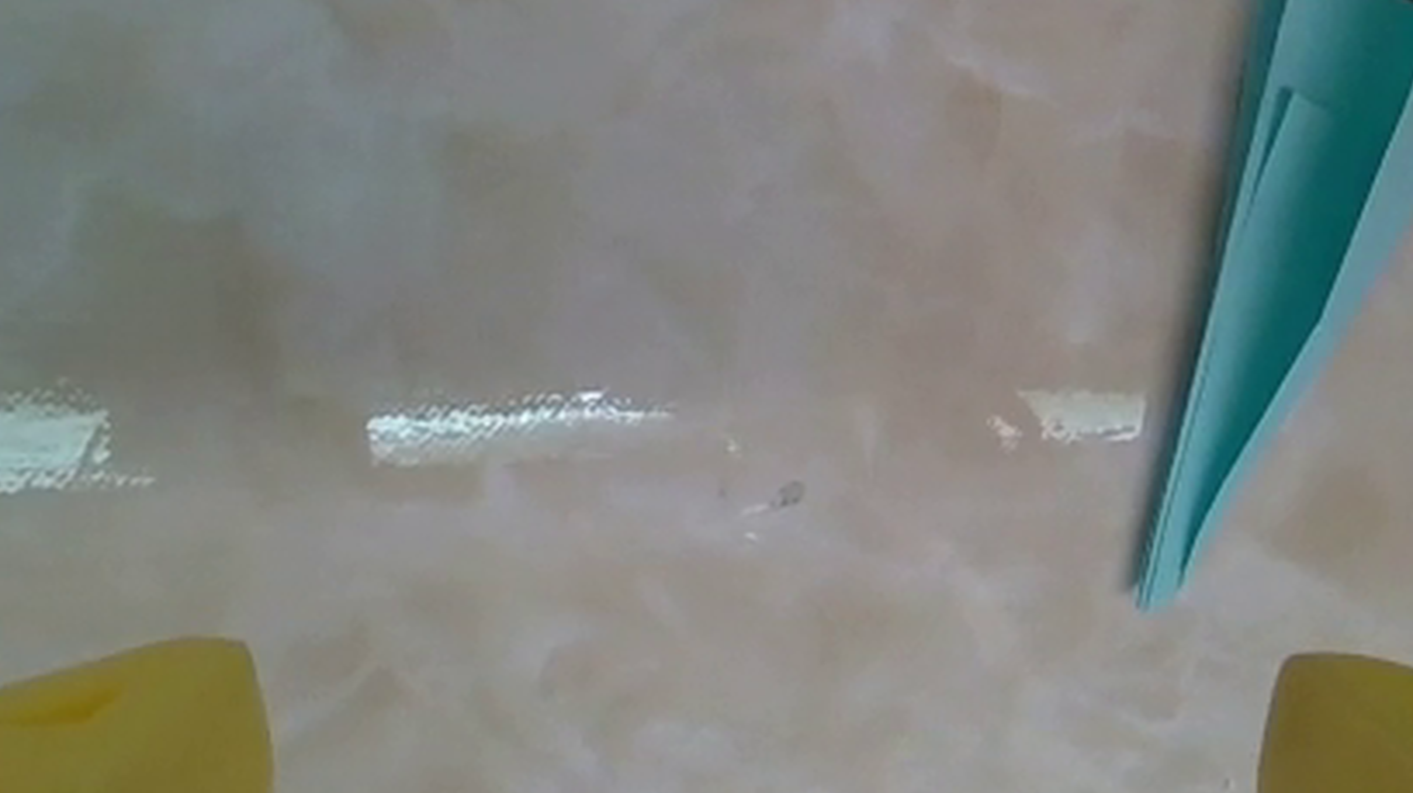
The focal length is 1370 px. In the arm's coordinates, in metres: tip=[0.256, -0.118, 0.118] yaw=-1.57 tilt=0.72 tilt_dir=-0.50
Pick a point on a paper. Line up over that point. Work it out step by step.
Paper: at (1359, 84)
Where the gripper would land: (466, 569)
Offset right in the image ≈ 0.163 m
Offset up in the image ≈ 0.085 m
Image right, in the arm's axes = (cos(yaw), sin(yaw)) = (cos(-1.57), sin(-1.57)) = (0.001, -1.000)
Image up, in the arm's axes = (-sin(yaw), cos(yaw)) = (1.000, 0.001)
Move = offset right × image right + offset up × image up = 0.163 × (0.001, -1.000) + 0.085 × (1.000, 0.001) = (0.085, -0.163) m
Target = tip + move = (0.256, -0.118) + (0.085, -0.163) = (0.341, -0.281) m
Distance to move = √(0.085² + (-0.163)²) = 0.184 m
Lined up before the move (within 0.02 m)? 0.184 ≥ 0.02, so no
